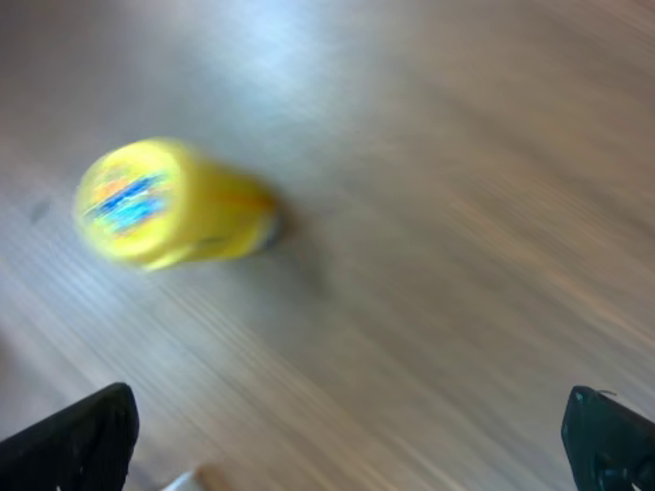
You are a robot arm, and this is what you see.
A string stretched from the point at (x=564, y=283) to the point at (x=74, y=34) would measure 356mm.
The range from the camera to the point at (x=564, y=283) is 227mm.
The nearer to the camera, of the point at (x=422, y=448) and the point at (x=74, y=34), is the point at (x=422, y=448).
The Euclidean distance from the point at (x=390, y=19) to the point at (x=547, y=49) measures 88mm.
The point at (x=6, y=186) lies at a distance from the point at (x=337, y=277) of about 262mm.
The camera is separated from the point at (x=6, y=186) by 337mm.
